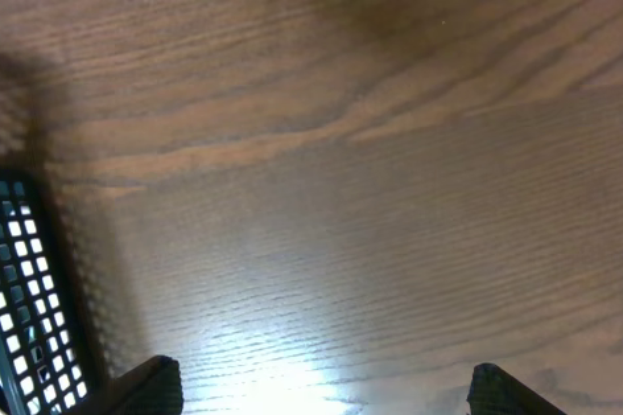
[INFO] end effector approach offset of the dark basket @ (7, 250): 0.14 meters
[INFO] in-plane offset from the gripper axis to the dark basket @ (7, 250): 0.18 meters to the left and 0.04 meters down
